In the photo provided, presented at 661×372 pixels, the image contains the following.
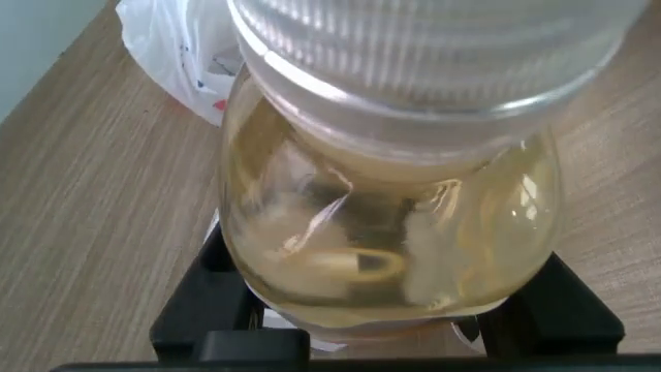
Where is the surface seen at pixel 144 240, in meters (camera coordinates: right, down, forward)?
(-0.119, 0.036, 0.216)

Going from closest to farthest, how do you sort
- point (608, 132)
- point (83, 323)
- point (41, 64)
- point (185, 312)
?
point (185, 312) < point (83, 323) < point (41, 64) < point (608, 132)

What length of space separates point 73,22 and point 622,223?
0.48 metres

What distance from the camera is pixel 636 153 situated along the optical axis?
0.28 meters

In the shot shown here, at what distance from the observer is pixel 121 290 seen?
19.6 centimetres

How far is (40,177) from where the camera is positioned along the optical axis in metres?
0.21

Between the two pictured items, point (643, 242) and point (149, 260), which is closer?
point (149, 260)

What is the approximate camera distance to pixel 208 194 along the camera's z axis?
0.25 m

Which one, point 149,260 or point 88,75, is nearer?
point 149,260

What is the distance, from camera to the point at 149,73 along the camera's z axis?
273 millimetres

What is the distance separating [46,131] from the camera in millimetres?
222

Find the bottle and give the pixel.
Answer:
(392, 207)

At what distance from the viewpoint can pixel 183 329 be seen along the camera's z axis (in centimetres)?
7.1

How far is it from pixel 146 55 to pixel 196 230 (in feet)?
0.48

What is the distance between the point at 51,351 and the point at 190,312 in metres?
0.16

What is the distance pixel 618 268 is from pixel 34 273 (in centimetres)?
39.5

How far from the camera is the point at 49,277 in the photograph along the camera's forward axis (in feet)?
0.61

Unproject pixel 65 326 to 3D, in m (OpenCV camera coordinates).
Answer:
(-0.140, 0.075, 0.177)
